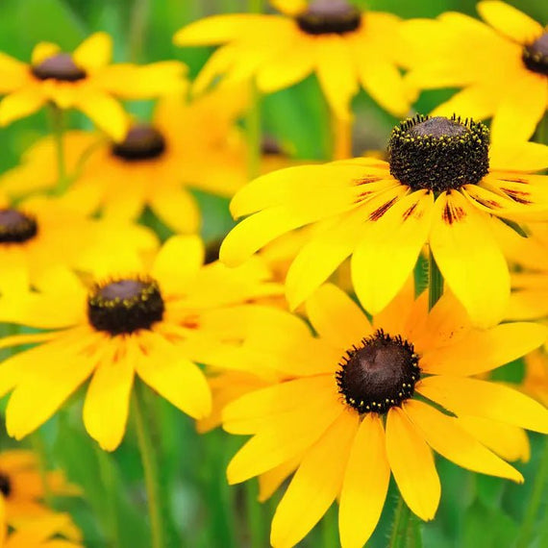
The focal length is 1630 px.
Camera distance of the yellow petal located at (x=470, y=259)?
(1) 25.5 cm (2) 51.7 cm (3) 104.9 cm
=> (1)
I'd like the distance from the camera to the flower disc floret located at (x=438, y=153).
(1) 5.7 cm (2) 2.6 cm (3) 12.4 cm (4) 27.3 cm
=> (4)
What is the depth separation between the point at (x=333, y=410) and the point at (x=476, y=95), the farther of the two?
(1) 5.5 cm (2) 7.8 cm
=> (1)
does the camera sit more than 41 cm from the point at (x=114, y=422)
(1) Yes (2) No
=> (2)
